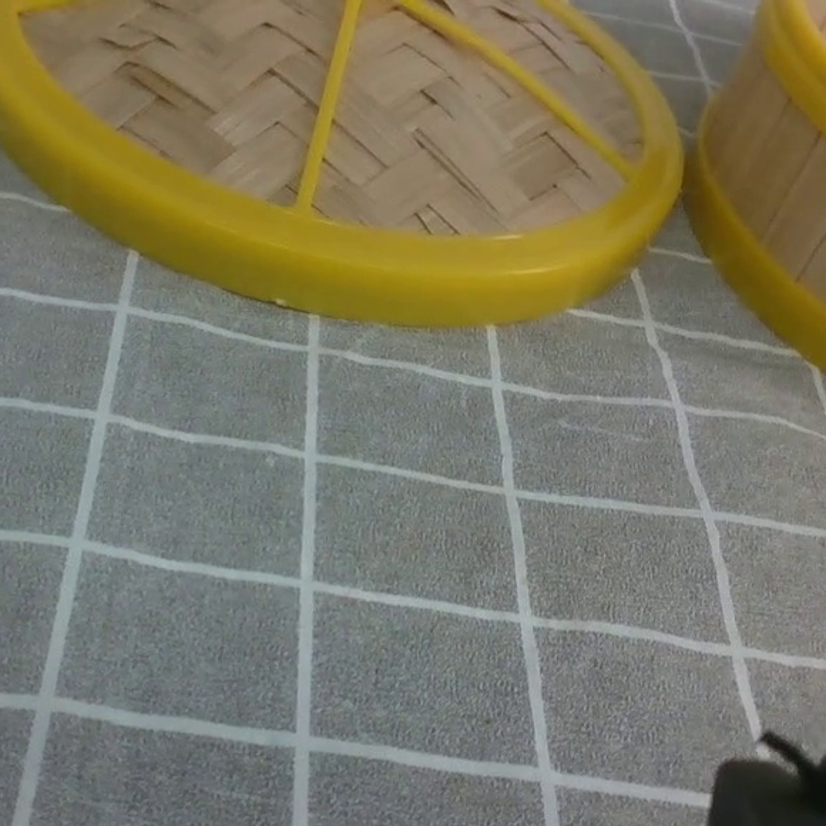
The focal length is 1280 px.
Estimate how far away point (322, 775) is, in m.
0.242
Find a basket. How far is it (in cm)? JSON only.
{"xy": [392, 161], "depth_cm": 35.1}
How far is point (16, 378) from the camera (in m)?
0.298
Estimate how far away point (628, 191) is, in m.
0.379
